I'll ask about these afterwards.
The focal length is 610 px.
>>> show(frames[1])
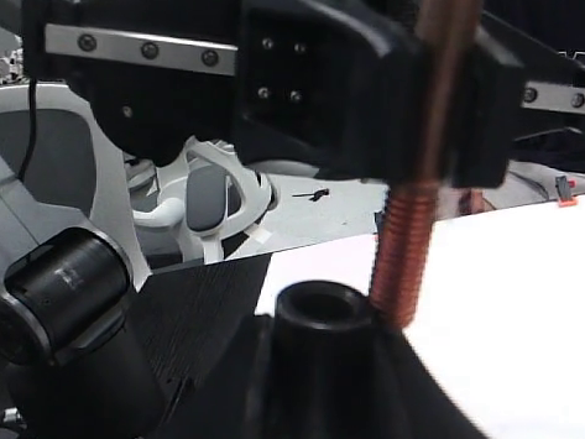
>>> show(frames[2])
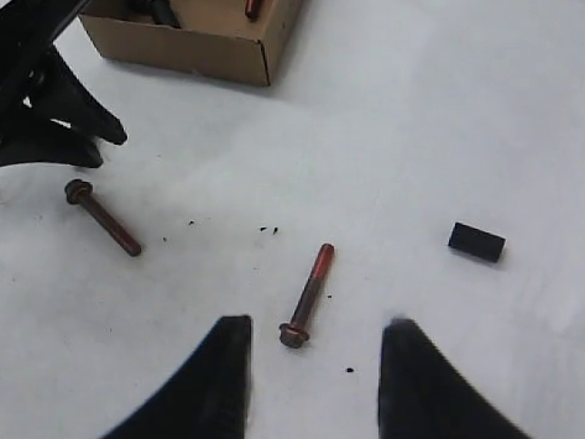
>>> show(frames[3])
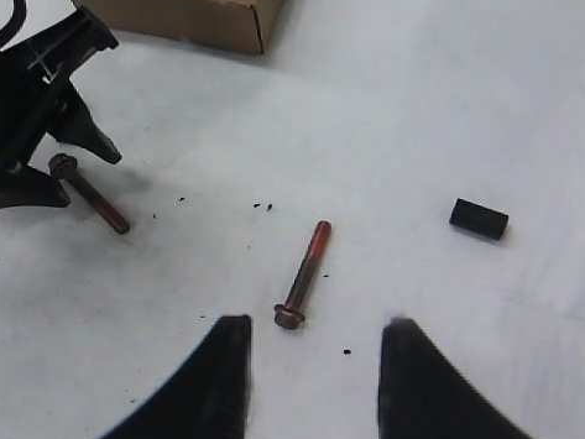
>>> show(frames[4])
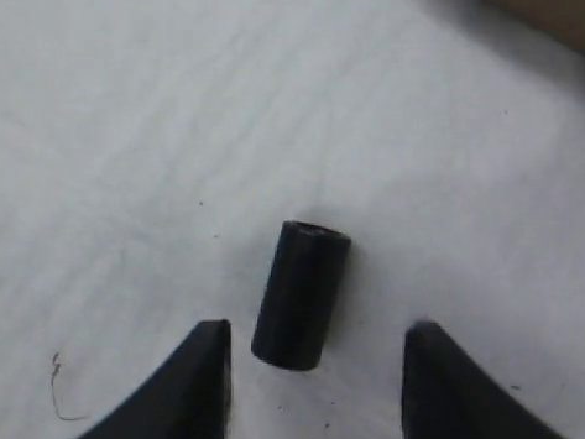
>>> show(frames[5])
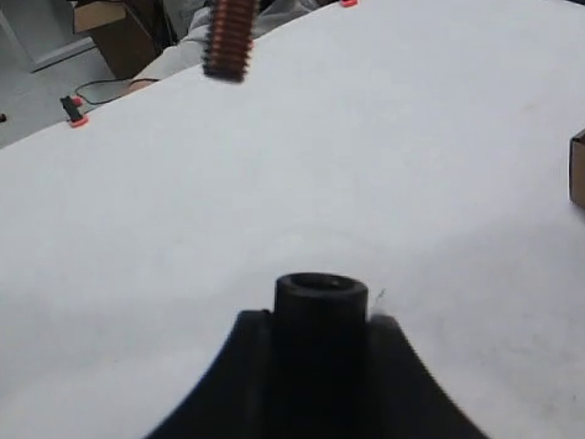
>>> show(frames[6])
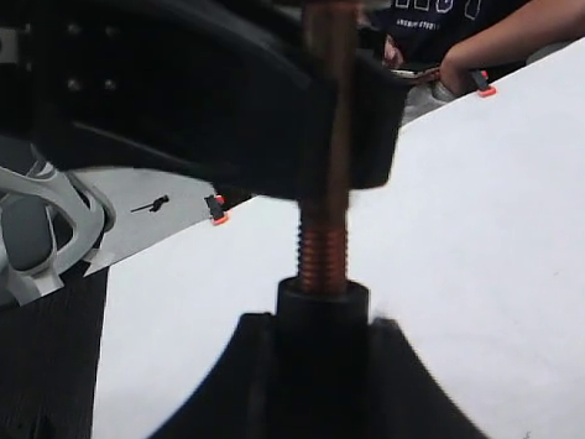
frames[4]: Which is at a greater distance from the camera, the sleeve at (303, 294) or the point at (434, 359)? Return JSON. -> {"answer": "sleeve at (303, 294)"}
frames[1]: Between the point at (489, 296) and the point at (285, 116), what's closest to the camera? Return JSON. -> {"answer": "point at (285, 116)"}
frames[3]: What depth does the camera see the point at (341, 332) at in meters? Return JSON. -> {"answer_m": 0.377}
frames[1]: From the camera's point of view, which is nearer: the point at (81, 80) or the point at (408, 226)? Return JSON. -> {"answer": "point at (408, 226)"}
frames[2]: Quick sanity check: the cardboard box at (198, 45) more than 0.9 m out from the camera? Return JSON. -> {"answer": false}
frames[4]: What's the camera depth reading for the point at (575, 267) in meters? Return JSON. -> {"answer_m": 0.162}
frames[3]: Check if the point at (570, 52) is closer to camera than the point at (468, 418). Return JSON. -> {"answer": false}
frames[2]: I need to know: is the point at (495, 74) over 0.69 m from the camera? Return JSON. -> {"answer": false}
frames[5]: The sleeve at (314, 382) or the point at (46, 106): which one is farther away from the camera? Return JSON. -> {"answer": "point at (46, 106)"}
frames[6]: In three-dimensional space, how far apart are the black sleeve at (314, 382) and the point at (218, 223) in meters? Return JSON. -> {"answer_m": 0.562}
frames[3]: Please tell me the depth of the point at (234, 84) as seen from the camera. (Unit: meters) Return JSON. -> {"answer_m": 0.457}
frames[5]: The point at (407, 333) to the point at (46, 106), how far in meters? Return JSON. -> {"answer_m": 2.216}
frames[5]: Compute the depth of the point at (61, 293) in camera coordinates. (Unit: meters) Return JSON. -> {"answer_m": 0.451}
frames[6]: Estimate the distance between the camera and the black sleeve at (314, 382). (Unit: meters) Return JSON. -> {"answer_m": 0.109}
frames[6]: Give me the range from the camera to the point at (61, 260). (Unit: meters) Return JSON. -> {"answer_m": 1.441}
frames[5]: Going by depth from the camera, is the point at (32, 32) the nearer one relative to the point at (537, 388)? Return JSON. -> {"answer": false}
